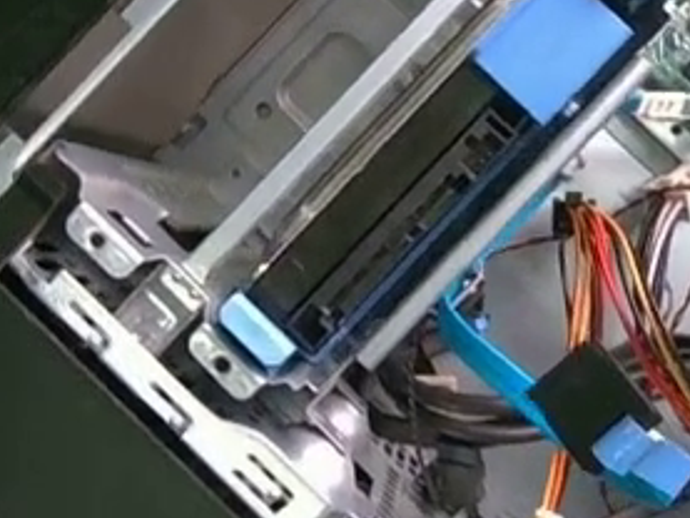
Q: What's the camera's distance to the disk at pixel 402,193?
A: The disk at pixel 402,193 appears at a camera distance of 20.3 centimeters.
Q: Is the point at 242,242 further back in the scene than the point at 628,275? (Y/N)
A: N
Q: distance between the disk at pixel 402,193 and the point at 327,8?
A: distance from the disk at pixel 402,193 to the point at 327,8 is roughly 17.2 centimeters
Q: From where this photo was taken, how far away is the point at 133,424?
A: The point at 133,424 has a depth from the camera of 19.0 centimeters.
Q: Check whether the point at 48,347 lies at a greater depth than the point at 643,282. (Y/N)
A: N
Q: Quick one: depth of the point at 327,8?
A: From the look of it, the point at 327,8 is 35.5 centimeters from the camera.
